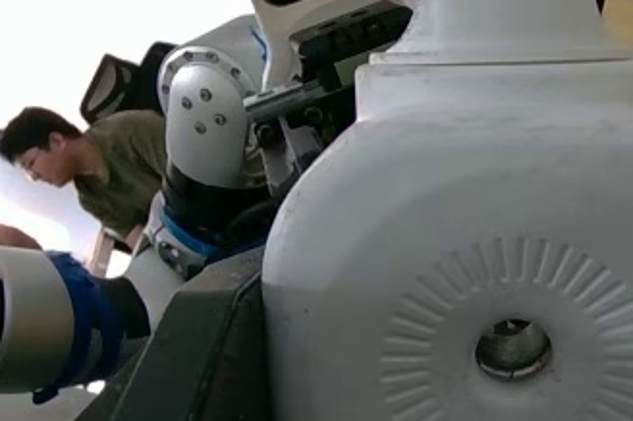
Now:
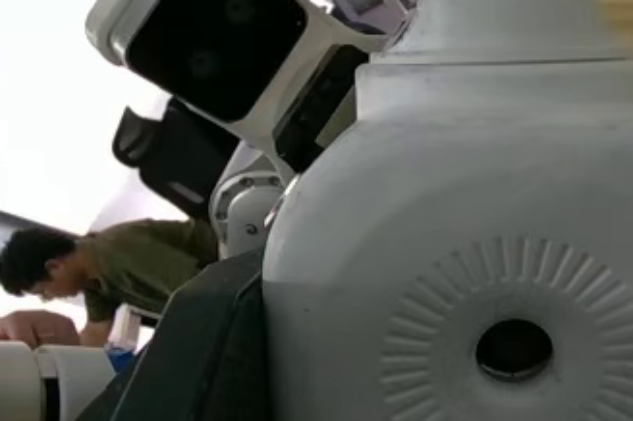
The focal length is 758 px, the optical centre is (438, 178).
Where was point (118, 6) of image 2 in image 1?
moved
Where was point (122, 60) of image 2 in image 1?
moved
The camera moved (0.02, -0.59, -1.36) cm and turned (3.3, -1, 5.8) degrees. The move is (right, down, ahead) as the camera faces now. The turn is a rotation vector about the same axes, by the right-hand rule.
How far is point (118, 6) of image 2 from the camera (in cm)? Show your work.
Same point in image 1: it moved, so can't triangulate
Depth ≈ 19.4 cm
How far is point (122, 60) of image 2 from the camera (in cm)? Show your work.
Same point in image 1: it moved, so can't triangulate
Depth ≈ 20.0 cm
